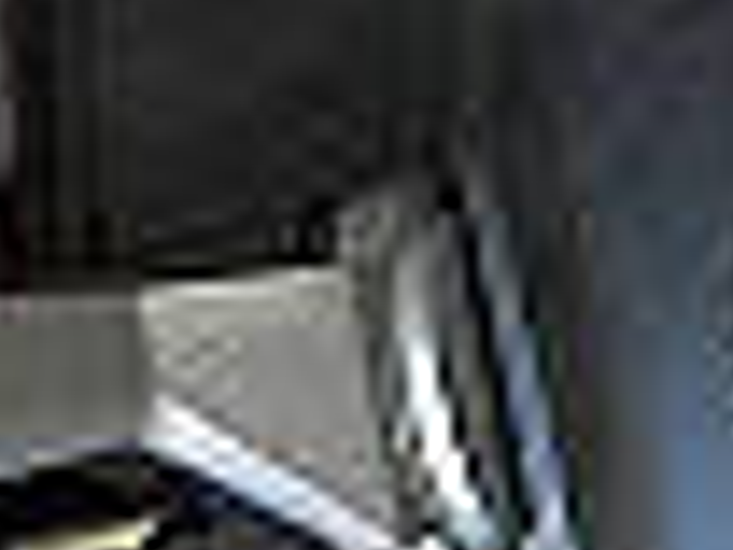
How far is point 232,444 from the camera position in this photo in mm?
275

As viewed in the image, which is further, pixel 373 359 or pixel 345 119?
pixel 345 119

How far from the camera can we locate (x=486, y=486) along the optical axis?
35.3 cm

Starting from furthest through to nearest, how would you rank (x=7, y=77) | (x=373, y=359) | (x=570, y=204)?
(x=7, y=77)
(x=570, y=204)
(x=373, y=359)

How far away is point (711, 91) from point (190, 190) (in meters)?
0.208

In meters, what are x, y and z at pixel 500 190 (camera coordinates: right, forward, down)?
(0.046, 0.409, -0.028)

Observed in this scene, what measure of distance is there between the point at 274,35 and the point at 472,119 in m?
0.136

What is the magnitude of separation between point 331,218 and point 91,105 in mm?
195

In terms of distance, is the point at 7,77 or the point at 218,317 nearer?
the point at 218,317

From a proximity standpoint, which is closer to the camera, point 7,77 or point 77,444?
point 77,444

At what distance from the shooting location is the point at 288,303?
299mm

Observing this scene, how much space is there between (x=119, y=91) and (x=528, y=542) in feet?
0.836

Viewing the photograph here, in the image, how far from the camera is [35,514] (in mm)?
313

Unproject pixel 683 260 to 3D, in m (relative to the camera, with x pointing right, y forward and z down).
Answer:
(0.102, 0.387, -0.004)

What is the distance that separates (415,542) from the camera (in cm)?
32.6

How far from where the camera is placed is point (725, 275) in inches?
15.02

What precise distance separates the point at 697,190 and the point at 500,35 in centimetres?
8.8

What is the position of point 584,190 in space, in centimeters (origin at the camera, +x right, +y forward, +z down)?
(7.3, 40.2, -2.8)

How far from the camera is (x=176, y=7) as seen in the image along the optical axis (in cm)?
51.0

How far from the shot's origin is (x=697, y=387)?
1.255ft

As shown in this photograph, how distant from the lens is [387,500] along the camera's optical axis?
1.033 ft

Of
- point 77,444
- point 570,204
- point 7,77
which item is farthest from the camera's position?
point 7,77

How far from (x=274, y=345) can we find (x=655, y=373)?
5.90 inches
